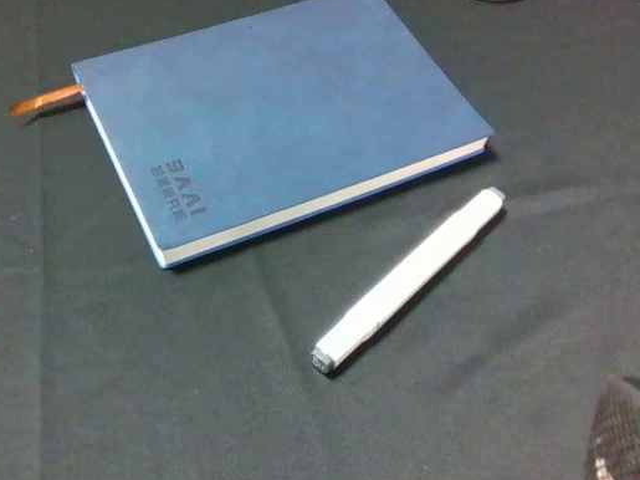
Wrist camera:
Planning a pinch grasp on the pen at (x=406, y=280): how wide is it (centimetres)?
1.8 centimetres.
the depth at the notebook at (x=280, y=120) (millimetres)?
437 millimetres.
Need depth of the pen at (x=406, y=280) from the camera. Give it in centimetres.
39.4 centimetres.
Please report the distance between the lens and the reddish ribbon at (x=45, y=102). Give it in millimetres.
452 millimetres.
